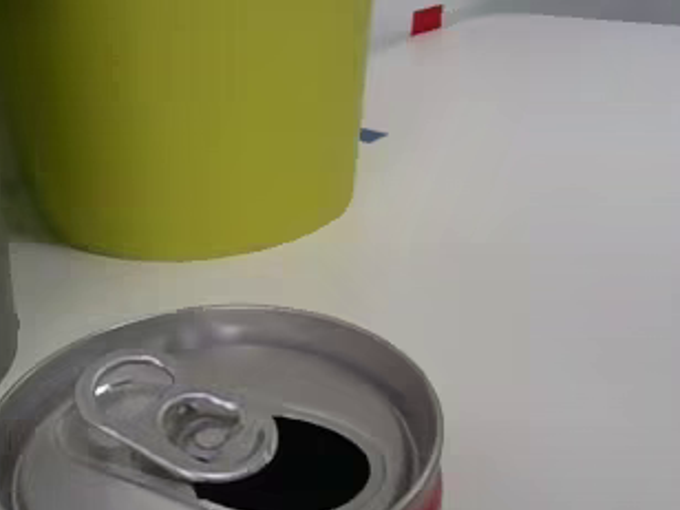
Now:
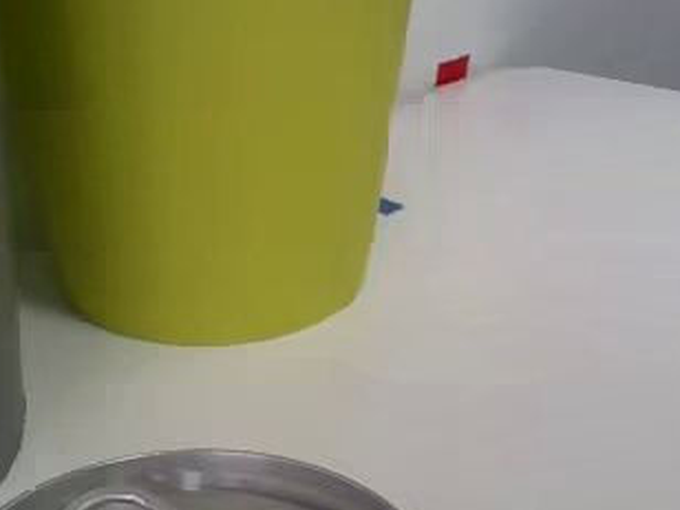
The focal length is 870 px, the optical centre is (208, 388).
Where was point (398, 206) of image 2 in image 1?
[380, 134]
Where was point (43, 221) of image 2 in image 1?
[25, 151]
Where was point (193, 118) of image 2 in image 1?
[168, 20]
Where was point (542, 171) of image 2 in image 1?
[519, 96]
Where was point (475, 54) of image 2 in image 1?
[448, 3]
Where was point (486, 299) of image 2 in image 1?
[470, 206]
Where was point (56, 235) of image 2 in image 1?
[39, 162]
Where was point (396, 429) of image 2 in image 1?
[387, 319]
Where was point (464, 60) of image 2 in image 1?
[438, 10]
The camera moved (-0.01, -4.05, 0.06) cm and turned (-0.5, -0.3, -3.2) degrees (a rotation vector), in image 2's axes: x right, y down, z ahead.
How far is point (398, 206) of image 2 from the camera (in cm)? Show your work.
In image 1: (380, 134)
Lens distortion: small
Without the rotation = (380, 134) rotated by (0.5, 0.3, 3.2) degrees = (399, 136)
Parallax in y = 136 − 206 = -70 px
Pixels from centre = 136 − 388 = -252 px
Depth = (focal length × move down − pixels from centre × move ahead) / parallax = (870 × (-4.05) − (-252) × 0.06) / (-70) = (-3523.5 − (-15.12)) / (-70) = -3508.38 / (-70) = 50.1 cm
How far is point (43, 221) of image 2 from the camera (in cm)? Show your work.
In image 1: (25, 151)
Lens distortion: small
Without the rotation = (25, 151) rotated by (0.5, 0.3, 3.2) degrees = (43, 133)
Parallax in y = 133 − 221 = -88 px
Pixels from centre = 133 − 388 = -255 px
Depth = (focal length × move down − pixels from centre × move ahead) / parallax = (870 × (-4.05) − (-255) × 0.06) / (-88) = (-3523.5 − (-15.3)) / (-88) = -3508.2 / (-88) = 39.9 cm
